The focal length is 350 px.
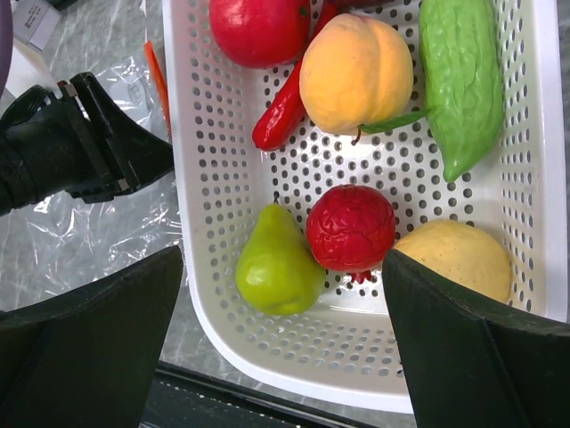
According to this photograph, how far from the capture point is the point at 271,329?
28.7cm

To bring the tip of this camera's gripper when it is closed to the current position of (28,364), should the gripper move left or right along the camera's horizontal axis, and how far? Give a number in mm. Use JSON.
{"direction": "left", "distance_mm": 44}

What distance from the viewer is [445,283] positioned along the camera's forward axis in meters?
0.101

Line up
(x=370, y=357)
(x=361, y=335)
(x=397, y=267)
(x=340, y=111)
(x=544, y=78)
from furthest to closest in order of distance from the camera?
(x=361, y=335)
(x=370, y=357)
(x=340, y=111)
(x=544, y=78)
(x=397, y=267)

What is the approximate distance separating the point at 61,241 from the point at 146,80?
271 millimetres

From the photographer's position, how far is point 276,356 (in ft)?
0.856

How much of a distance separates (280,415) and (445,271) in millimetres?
244

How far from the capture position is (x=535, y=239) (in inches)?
7.23

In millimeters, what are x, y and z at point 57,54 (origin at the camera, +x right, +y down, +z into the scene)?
(-317, -213, 468)

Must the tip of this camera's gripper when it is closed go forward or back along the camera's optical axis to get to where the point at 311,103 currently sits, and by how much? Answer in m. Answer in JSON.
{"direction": "forward", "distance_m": 0.085}

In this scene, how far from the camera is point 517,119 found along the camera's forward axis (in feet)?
0.660

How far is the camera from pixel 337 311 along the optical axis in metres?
0.304

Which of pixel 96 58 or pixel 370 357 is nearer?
pixel 370 357

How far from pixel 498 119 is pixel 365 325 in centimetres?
17.7

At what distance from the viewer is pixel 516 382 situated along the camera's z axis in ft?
0.194

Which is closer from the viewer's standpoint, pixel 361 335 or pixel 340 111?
pixel 340 111

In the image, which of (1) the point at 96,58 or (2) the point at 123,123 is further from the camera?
(1) the point at 96,58

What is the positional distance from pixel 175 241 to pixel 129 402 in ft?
1.002

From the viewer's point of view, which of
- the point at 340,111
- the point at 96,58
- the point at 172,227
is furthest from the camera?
the point at 96,58

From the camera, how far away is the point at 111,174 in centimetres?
27.8

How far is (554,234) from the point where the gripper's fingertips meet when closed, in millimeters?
134

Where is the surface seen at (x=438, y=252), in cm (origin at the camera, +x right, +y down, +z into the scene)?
(8.9, 2.5, 21.2)

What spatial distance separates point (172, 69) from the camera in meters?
0.265

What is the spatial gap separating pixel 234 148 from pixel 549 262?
0.242m

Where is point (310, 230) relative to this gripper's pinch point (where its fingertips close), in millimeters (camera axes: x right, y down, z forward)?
(19, -5, 104)

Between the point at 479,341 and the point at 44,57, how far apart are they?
0.610 metres

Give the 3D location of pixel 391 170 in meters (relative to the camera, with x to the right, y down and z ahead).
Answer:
(0.079, -0.033, 0.278)
